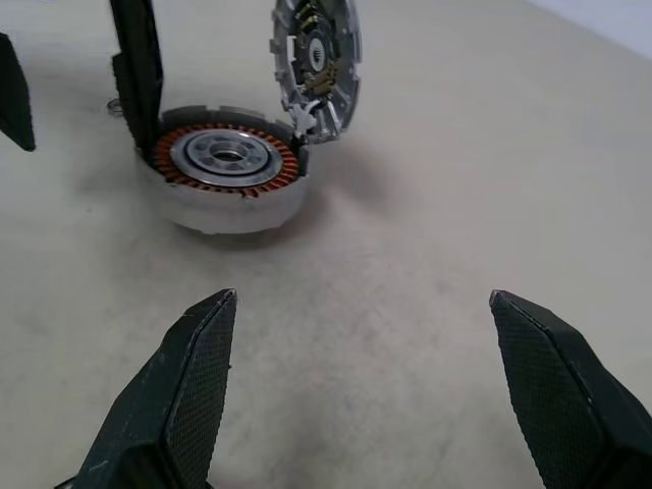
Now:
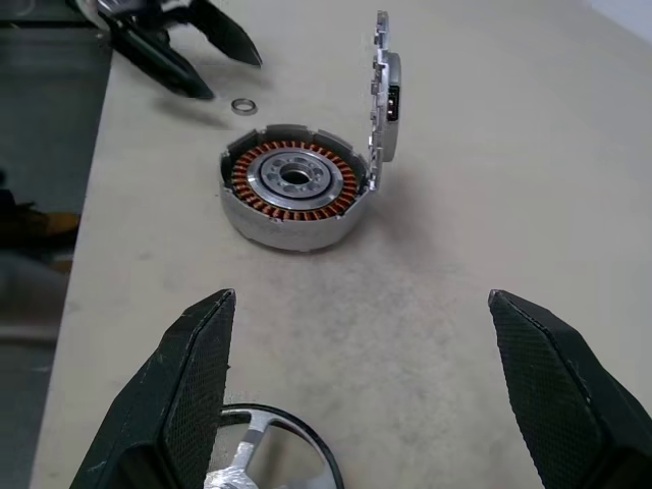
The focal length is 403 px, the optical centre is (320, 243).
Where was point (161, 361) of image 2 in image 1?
on the gripper
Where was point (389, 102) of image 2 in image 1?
moved
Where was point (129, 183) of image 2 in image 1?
out of view
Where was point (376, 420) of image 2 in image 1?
[298, 444]
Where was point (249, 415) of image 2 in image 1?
hidden
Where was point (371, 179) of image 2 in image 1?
moved
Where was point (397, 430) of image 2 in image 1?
[324, 452]
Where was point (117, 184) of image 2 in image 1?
out of view
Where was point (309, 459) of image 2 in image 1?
out of view
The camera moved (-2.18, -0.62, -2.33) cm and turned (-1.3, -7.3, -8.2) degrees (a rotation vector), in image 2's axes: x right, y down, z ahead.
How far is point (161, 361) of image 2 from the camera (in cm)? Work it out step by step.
In image 1: it moves with the camera, so can't triangulate
Depth by eye ≈ 7.2 cm
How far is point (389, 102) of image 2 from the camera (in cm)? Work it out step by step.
In image 1: it moved, so can't triangulate
Depth by eye ≈ 16.7 cm
